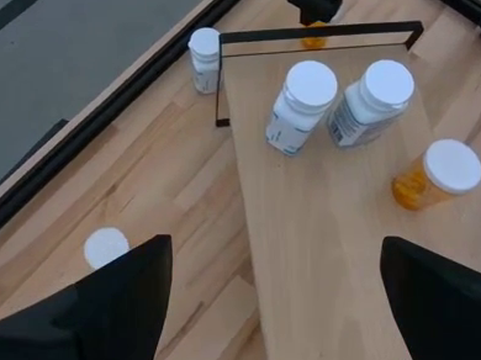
Query: When a scanner sweeps this picture from top to bottom, does it reach the white cap at column 452, row 164 earlier than the white bottle at column 307, row 96?
Result: no
Query: Seen from the camera, is the motion left or right when the hand shifts sideways from where the white cap at column 452, row 164 is to where the white bottle at column 307, row 96 is?
Result: left
Query: Suppose the wrist-camera picture is spun 180 degrees. Of the white cap at column 452, row 164 or the white bottle at column 307, row 96, which ends up closer to the image's bottom?
Result: the white bottle
Query: From the camera's perspective, if the gripper moves sideways to knock the white cap at column 452, row 164 aside, is the gripper side farthest from the white cap at column 452, row 164 its left or right?
Result: left
